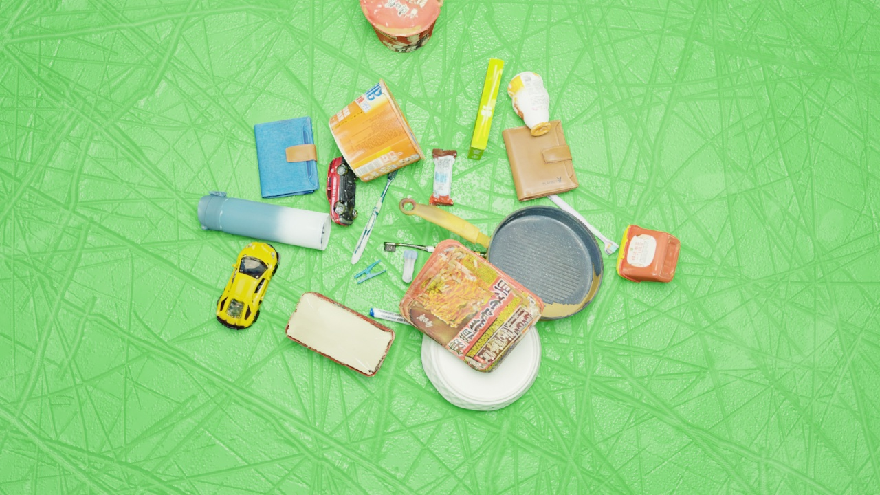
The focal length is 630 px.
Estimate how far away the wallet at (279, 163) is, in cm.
109.4
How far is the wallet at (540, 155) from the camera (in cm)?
109.1
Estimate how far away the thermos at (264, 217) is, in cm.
107.0
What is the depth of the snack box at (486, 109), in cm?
107.8
